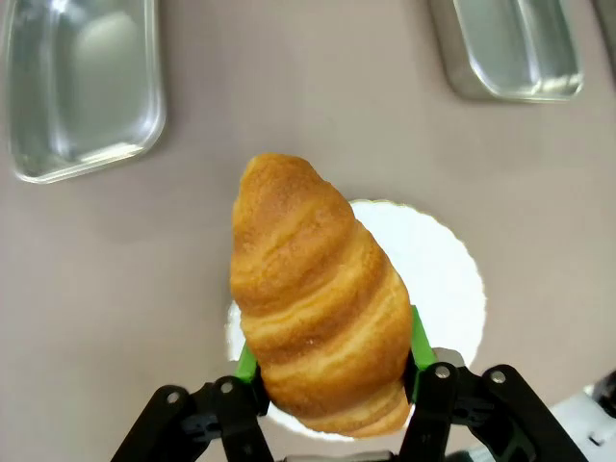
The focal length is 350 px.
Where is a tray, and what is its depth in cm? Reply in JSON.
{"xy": [505, 48], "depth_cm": 25.6}
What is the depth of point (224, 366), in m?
0.283
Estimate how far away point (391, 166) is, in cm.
26.6
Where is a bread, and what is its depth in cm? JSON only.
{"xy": [321, 295], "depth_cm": 10.1}
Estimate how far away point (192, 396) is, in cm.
10.1
